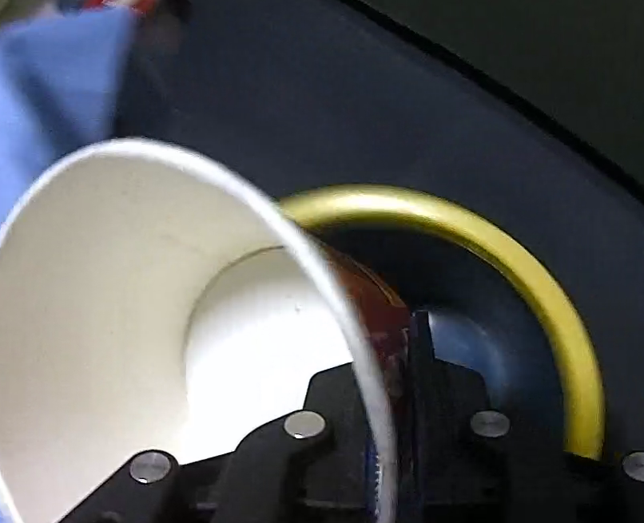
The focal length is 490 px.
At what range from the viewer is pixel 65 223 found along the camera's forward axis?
132mm

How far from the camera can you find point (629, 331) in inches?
29.56

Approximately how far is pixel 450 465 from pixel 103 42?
411 mm

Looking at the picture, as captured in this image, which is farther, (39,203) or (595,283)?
(595,283)

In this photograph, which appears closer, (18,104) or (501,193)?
(18,104)

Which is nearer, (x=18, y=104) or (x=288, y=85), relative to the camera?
(x=18, y=104)

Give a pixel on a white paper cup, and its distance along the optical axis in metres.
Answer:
(142, 325), 0.171 metres

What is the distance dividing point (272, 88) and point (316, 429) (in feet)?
3.481

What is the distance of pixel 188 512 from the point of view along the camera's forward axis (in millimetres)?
73

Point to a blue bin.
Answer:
[566,325]

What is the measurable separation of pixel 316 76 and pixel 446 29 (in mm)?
320

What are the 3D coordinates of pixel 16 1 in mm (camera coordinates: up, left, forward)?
(888, 1171, 1366)

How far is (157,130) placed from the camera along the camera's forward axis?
51.0cm

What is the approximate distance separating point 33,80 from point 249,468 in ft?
1.103

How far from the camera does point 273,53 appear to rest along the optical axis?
1069 mm

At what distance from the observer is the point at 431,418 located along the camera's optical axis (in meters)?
0.087

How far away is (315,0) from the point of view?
106.2 centimetres

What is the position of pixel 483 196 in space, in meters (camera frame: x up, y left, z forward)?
(0.120, -0.300, 0.874)

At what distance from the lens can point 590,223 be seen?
80.5cm
